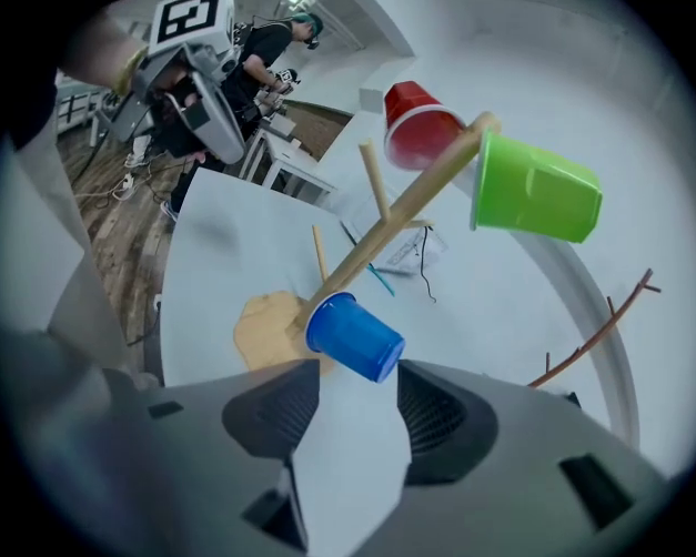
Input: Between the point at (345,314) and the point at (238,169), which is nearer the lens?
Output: point at (345,314)
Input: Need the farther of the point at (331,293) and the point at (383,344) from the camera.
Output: point at (331,293)
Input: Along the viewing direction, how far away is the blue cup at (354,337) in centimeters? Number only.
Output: 13.4
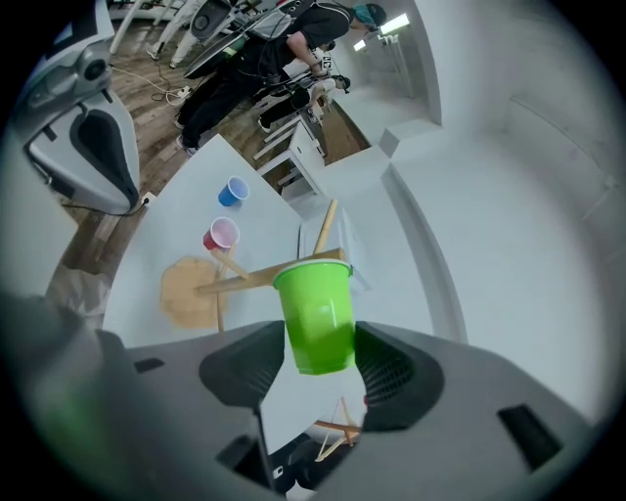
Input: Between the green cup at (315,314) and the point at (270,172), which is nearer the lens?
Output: green cup at (315,314)
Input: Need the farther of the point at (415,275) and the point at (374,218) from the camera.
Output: point at (374,218)
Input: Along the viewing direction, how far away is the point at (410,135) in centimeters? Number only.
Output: 108.2
